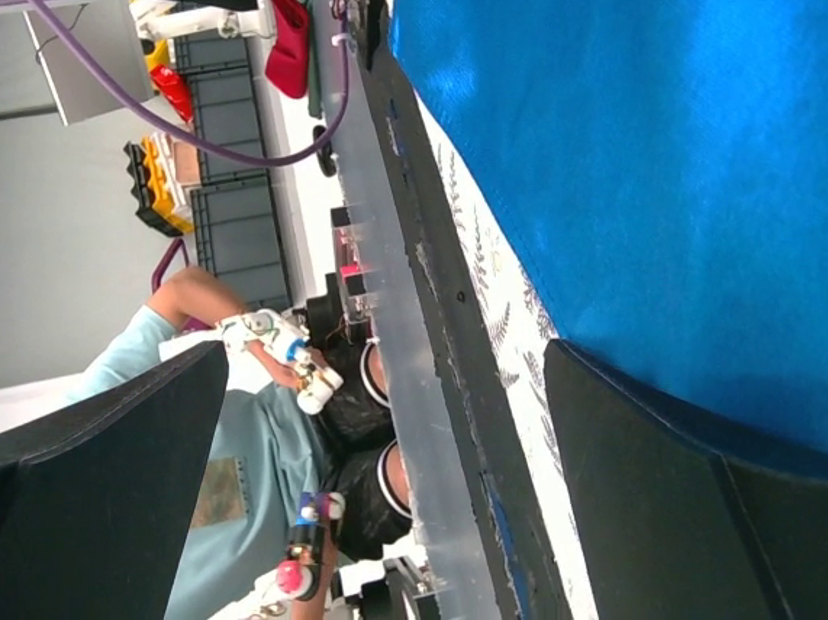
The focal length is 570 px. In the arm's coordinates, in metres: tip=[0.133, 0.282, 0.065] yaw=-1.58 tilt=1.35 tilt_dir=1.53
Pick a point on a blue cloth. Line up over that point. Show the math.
Blue cloth: at (638, 84)
Going straight down, the gripper lands at: (563, 318)
Error right in the image ≈ -0.001 m
Error up in the image ≈ 0.070 m
Image right, in the arm's axes = (cos(yaw), sin(yaw)) = (cos(-1.58), sin(-1.58)) = (-0.009, -1.000)
Image up, in the arm's axes = (-sin(yaw), cos(yaw)) = (1.000, -0.009)
Move = error right × image right + error up × image up = -0.001 × (-0.009, -1.000) + 0.070 × (1.000, -0.009) = (0.070, 0.000) m
Goal = tip + move = (0.133, 0.282) + (0.070, 0.000) = (0.203, 0.282) m
Distance to move = √(0.070² + 0.000²) = 0.070 m
Lined up already (within 0.02 m)? 0.070 ≥ 0.02, so no
